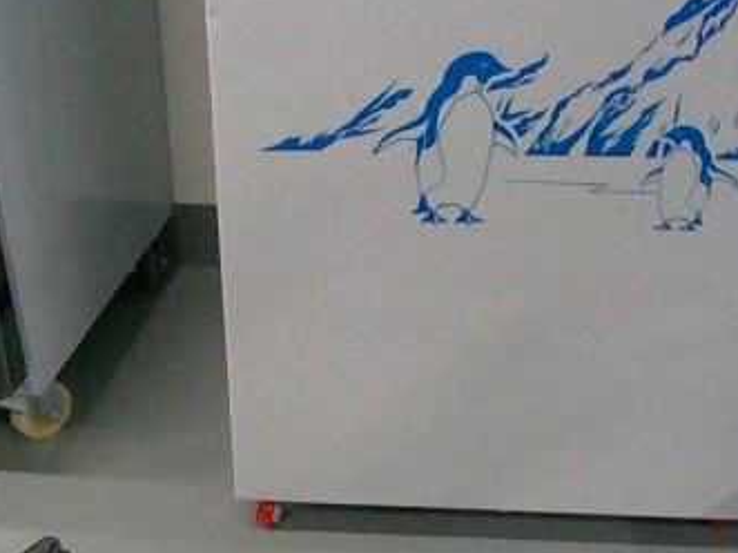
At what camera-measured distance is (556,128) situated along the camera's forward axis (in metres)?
0.646

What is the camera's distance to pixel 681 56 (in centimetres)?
62.1

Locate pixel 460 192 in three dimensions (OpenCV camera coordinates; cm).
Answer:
(6.7, -5.9, 66.9)

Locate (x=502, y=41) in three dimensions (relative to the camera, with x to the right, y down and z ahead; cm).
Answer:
(8.9, -15.6, 62.5)

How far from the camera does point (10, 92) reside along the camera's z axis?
29.89 inches

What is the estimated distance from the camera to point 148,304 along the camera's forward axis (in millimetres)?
1256

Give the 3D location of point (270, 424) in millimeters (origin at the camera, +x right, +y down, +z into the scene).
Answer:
(-86, 130, 770)

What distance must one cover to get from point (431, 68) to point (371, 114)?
0.052m

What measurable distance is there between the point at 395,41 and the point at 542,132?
0.121 metres

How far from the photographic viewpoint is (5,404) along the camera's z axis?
33.48 inches

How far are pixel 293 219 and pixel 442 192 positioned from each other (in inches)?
4.49

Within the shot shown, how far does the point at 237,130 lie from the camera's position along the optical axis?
2.156 feet

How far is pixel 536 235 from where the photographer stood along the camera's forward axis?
2.238 feet

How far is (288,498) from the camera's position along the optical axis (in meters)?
0.802

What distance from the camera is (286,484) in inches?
31.29

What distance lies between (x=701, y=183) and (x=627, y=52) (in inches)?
4.35
